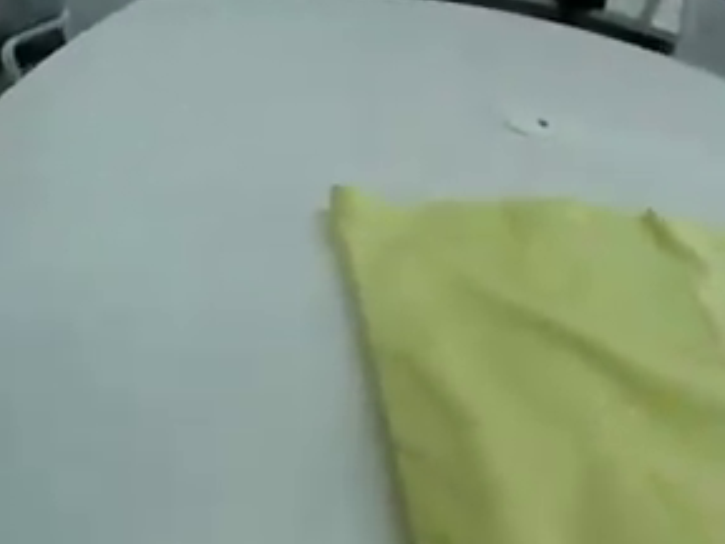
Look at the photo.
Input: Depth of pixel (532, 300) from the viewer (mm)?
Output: Looks like 208 mm.
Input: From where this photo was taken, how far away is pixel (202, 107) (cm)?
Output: The camera is 36.2 cm from pixel (202, 107).
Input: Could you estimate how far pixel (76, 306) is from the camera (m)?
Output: Pixel (76, 306) sits about 0.199 m away.
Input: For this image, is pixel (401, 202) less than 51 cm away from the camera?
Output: yes
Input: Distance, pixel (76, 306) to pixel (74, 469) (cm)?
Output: Around 7.7 cm, point to point.
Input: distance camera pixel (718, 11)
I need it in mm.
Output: About 1713 mm from the camera.
